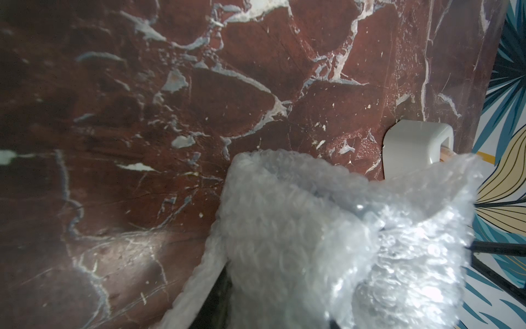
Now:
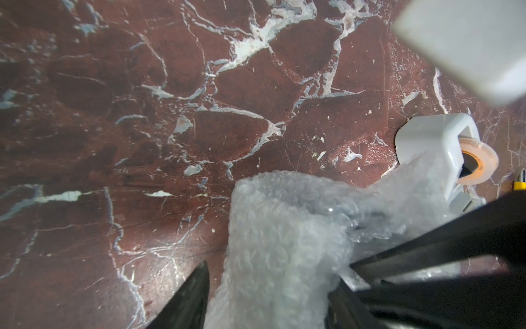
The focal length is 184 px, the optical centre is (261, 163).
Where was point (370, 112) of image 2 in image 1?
[369, 106]
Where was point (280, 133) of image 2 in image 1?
[286, 113]
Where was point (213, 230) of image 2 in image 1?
[200, 215]
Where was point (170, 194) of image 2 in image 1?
[152, 169]
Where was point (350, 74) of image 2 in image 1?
[360, 63]
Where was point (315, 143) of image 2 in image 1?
[317, 130]
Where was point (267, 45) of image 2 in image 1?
[287, 4]
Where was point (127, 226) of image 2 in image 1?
[89, 205]
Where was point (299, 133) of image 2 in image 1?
[304, 117]
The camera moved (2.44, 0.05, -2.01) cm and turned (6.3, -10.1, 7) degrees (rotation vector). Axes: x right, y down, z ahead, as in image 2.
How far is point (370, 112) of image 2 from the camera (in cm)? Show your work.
In image 1: (369, 106)
Lens distortion: small
With the camera's turn undone = (369, 106) rotated by (-6.3, 10.1, -7) degrees = (406, 106)
Shift in x = 406 − 370 = 36 px
Pixels from centre = 406 − 261 = 145 px
Depth = (focal length × move right − pixels from centre × move ahead) ÷ shift = (184 × 2.44 − 145 × (-2.01)) ÷ 36 = (448.96 − (-291.45)) ÷ 36 = 740.41 ÷ 36 = 20.6 cm
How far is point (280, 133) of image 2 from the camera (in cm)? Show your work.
In image 1: (286, 113)
Lens distortion: small
With the camera's turn undone = (286, 113) rotated by (-6.3, 10.1, -7) degrees = (314, 128)
Shift in x = 314 − 280 = 34 px
Pixels from centre = 314 − 261 = 53 px
Depth = (focal length × move right − pixels from centre × move ahead) ÷ shift = (184 × 2.44 − 53 × (-2.01)) ÷ 34 = (448.96 − (-106.53)) ÷ 34 = 555.49 ÷ 34 = 16.3 cm
